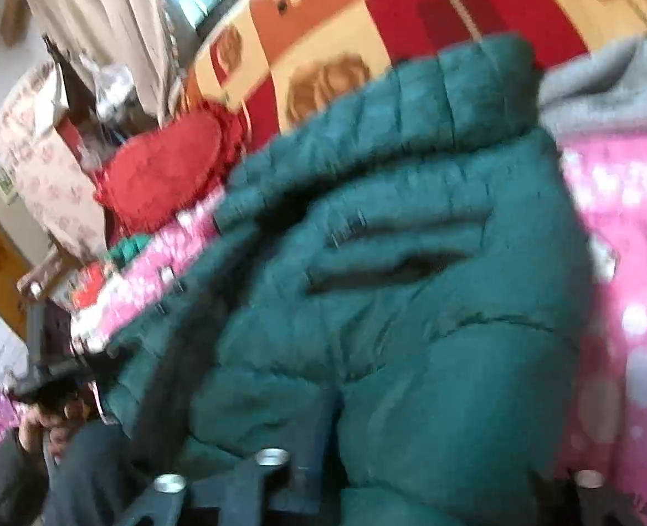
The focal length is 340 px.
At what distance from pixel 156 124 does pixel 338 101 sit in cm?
114.9

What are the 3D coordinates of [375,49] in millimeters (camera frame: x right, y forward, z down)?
(70, 470, -348)

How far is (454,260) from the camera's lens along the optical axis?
0.483ft

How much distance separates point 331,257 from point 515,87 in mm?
244

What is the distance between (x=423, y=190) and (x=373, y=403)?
165 mm

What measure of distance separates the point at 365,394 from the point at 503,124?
25.0 cm

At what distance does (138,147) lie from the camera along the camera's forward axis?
807mm

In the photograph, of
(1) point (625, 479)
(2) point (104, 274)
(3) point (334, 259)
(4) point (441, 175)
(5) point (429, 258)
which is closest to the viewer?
(1) point (625, 479)

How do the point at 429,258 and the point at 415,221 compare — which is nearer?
the point at 429,258

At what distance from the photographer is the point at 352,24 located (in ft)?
1.588

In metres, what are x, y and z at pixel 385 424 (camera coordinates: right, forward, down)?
(0.017, 0.091, 0.047)

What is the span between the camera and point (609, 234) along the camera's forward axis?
0.419ft

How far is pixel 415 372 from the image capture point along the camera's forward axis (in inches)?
4.06

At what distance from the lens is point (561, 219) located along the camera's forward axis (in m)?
0.127

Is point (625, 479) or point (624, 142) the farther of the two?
point (624, 142)

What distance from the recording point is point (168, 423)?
19.1 centimetres

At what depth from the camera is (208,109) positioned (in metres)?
0.805

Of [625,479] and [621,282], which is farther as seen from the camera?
[621,282]

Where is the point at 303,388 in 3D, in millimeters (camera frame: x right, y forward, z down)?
(-10, 142, 54)

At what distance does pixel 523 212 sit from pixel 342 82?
0.478m

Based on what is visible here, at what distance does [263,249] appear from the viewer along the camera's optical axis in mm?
293

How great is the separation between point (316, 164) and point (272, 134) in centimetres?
37.4

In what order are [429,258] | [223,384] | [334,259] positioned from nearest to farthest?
[429,258] → [223,384] → [334,259]
